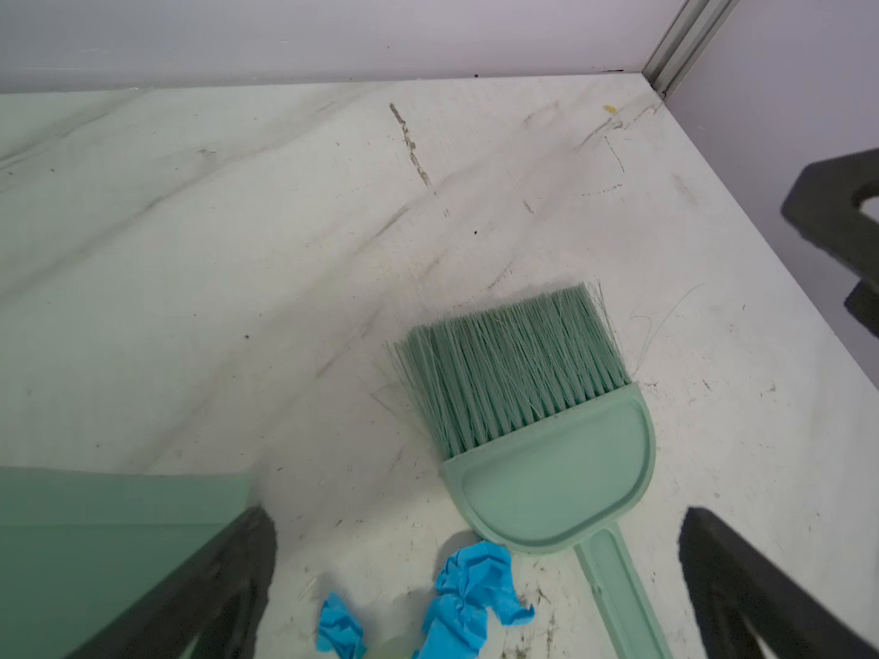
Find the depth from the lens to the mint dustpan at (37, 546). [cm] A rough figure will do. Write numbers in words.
Fourteen centimetres.
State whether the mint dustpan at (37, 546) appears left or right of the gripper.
Left.
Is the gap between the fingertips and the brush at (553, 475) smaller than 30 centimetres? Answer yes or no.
Yes.
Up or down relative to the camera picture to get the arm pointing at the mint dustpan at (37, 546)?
Down.
